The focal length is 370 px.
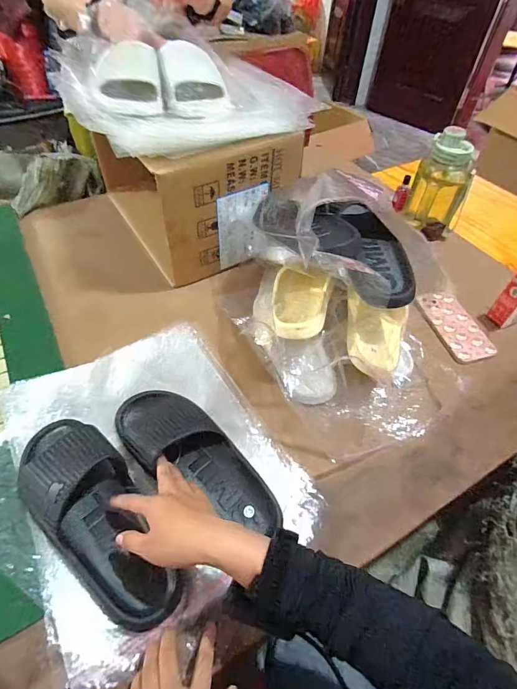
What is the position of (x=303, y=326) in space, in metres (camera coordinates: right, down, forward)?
(0.065, -0.026, 0.530)

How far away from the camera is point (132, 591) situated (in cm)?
40.7

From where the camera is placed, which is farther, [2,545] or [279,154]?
[279,154]

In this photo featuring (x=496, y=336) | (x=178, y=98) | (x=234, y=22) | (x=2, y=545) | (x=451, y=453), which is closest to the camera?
(x=2, y=545)

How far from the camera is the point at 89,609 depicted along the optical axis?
0.40 m

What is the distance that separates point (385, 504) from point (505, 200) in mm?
899

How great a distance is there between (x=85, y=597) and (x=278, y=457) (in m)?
0.27

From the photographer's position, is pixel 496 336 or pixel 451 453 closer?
pixel 451 453

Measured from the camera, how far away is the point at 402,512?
19.38 inches

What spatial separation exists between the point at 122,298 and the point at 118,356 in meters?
0.15

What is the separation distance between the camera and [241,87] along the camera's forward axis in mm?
640

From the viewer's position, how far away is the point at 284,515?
18.80 inches

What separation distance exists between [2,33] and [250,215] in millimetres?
1818

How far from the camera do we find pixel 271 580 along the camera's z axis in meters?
0.32

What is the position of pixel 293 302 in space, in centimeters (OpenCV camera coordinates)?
(5.5, -6.7, 59.1)

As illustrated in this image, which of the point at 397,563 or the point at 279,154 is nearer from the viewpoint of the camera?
the point at 279,154

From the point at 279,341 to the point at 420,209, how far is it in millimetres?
473

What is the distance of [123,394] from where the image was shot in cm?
57.0

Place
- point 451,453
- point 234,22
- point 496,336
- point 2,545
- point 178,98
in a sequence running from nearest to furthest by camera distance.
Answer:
point 2,545, point 451,453, point 178,98, point 496,336, point 234,22

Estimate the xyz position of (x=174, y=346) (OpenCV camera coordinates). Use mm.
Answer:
(-141, 3, 619)

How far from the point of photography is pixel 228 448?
1.665 ft

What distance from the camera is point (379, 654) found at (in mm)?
282

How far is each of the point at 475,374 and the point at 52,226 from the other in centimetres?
89.3
